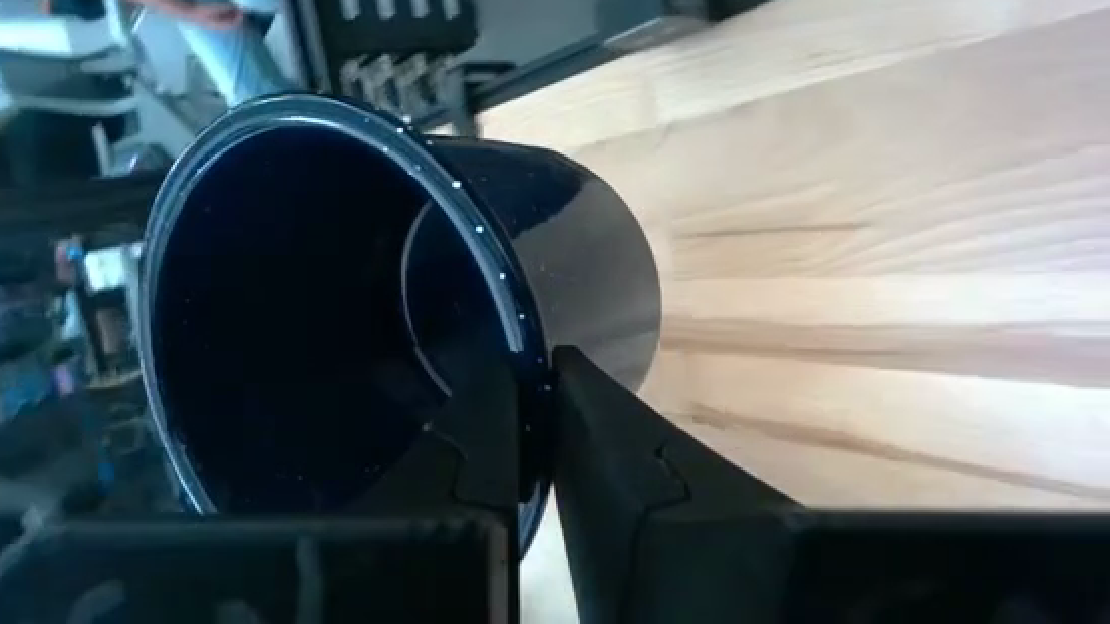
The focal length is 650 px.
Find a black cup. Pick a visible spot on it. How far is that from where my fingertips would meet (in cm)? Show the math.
Where the fingertips would meet: pixel (533, 383), depth ~ 11.0 cm
Black cup: pixel (380, 259), depth ~ 17.6 cm
Ahead = object depth - fingertip depth = 17.6 - 11.0 = 6.6 cm
Right of the fingertips ~ -3.5 cm
Down from the fingertips ~ -2.2 cm
Total distance = sqrt(ahead**2 + right**2 + down**2) = sqrt(6.6**2 + (-3.5)**2 + (-2.2)**2) = 7.8 cm
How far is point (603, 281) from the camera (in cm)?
13.9
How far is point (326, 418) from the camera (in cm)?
16.5
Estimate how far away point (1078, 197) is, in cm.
23.9
